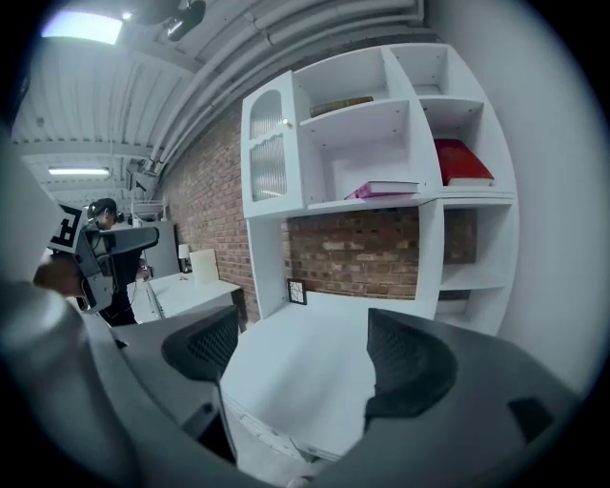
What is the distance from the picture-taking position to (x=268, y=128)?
501 mm

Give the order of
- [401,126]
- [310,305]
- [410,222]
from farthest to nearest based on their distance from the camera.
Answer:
[310,305] → [410,222] → [401,126]

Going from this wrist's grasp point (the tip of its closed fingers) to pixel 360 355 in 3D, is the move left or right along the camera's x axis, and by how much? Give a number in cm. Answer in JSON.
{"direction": "right", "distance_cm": 20.7}

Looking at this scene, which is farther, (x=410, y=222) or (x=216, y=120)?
(x=216, y=120)

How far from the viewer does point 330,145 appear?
1.972ft

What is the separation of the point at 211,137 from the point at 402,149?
5.781ft

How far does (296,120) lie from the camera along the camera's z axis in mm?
443

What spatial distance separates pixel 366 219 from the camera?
67.4cm

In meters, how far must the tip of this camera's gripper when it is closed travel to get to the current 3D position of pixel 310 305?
0.749

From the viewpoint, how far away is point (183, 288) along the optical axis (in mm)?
1111

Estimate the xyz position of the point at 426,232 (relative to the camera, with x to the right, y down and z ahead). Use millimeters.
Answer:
(435, -25, 416)

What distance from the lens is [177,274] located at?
1523mm

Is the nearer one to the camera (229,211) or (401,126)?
(401,126)

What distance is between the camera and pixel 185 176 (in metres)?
1.576

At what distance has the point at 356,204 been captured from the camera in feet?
1.385

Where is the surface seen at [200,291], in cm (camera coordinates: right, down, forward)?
(-88.9, 45.3, 106.3)

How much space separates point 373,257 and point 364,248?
65 millimetres

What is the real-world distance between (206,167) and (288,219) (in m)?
1.218

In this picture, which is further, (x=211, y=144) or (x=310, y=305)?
(x=211, y=144)

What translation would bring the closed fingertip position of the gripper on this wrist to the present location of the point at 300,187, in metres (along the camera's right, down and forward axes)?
(0.000, -0.225, 0.354)

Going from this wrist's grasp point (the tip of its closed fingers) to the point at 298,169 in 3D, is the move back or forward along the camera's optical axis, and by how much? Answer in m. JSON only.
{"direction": "forward", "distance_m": 0.349}

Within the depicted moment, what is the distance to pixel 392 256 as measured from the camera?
0.636 metres

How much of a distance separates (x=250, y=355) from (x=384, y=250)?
29.15 inches

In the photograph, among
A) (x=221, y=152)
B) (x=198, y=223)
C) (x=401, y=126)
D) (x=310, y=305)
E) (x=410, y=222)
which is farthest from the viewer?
(x=198, y=223)

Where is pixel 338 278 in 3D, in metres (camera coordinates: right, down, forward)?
(0.201, 0.222, 0.777)

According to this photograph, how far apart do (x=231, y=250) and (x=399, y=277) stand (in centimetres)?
126.0

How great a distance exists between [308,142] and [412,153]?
0.406 metres
